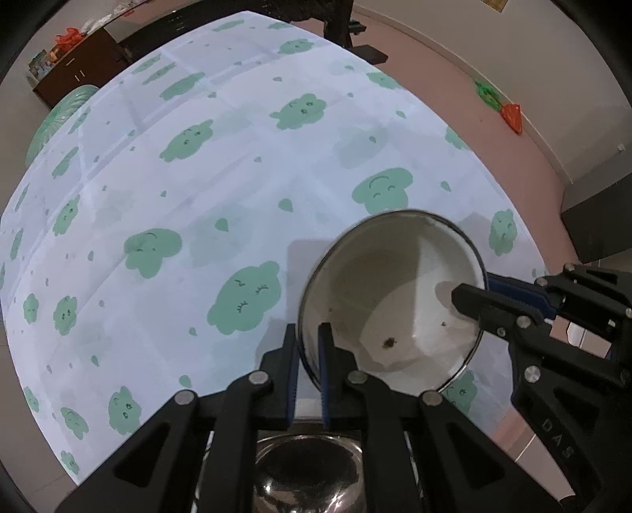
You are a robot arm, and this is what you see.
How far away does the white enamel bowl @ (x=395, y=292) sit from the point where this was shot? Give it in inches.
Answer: 5.9 inches
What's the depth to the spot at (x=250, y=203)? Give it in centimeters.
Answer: 20.2 centimeters
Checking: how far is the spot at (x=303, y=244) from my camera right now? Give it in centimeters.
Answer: 19.8 centimeters
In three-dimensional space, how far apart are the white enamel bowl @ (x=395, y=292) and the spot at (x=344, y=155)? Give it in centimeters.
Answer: 14.3 centimeters
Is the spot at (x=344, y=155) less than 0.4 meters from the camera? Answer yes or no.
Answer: yes
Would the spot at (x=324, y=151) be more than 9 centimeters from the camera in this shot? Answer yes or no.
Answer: yes
